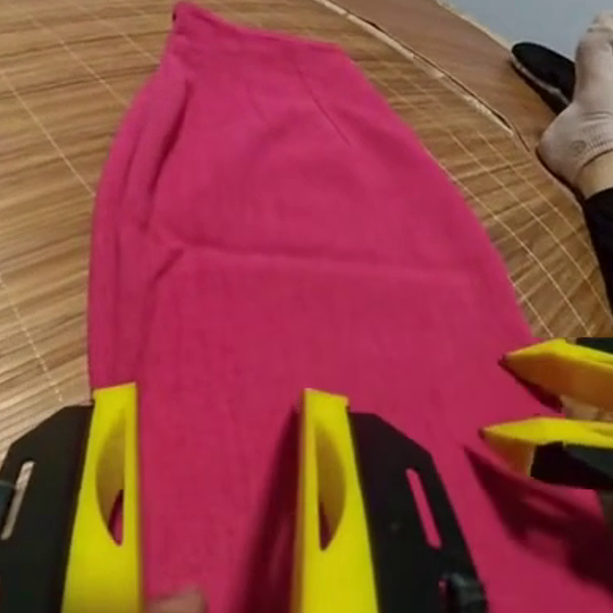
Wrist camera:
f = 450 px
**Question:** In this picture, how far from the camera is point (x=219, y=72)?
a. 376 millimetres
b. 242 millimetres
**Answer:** a. 376 millimetres

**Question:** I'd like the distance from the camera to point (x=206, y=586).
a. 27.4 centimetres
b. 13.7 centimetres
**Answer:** b. 13.7 centimetres

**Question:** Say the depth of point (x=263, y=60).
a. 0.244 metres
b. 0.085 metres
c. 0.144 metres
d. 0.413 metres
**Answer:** d. 0.413 metres

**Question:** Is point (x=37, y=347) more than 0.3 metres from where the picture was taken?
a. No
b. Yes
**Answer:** a. No

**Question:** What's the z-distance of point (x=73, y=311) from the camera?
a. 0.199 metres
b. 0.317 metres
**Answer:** a. 0.199 metres

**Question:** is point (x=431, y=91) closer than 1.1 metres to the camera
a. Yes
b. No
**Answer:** a. Yes

